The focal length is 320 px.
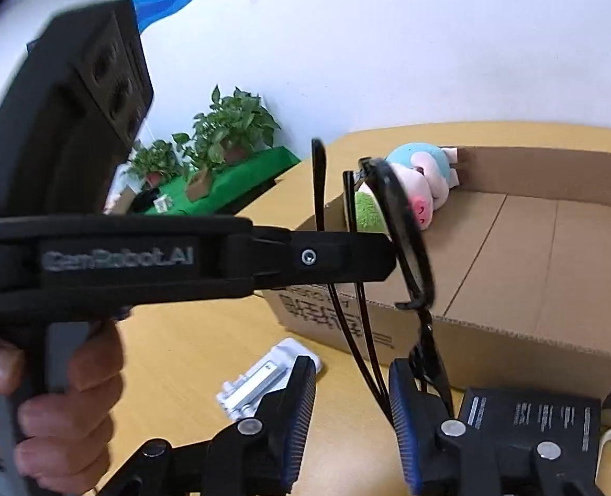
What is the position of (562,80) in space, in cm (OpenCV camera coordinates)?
(64.2, -47.2, 55.8)

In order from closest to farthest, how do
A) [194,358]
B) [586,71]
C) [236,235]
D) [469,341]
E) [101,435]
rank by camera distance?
1. [236,235]
2. [101,435]
3. [469,341]
4. [194,358]
5. [586,71]

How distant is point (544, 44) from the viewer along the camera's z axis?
0.535 m

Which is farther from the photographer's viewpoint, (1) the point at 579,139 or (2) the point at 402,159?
(1) the point at 579,139

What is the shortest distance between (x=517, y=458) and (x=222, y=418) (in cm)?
30.8

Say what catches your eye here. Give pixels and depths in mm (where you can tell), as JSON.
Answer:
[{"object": "sunglasses", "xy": [402, 227]}, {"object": "black flat box", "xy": [533, 420], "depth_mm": 140}]

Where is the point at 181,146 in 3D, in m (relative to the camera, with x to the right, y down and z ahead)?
(-0.613, -0.500, 1.445)

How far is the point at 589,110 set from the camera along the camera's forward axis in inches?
21.39

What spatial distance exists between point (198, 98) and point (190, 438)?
5.656ft

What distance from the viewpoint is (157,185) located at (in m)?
2.131

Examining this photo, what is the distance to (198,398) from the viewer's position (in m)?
0.336

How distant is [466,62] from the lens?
28.39 inches

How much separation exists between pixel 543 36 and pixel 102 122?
36.95 inches

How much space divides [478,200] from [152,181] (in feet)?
7.264

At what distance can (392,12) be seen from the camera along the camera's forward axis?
759 mm

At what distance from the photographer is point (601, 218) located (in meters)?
0.292

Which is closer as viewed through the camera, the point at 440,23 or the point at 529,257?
the point at 529,257

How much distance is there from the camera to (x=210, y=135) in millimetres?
1269
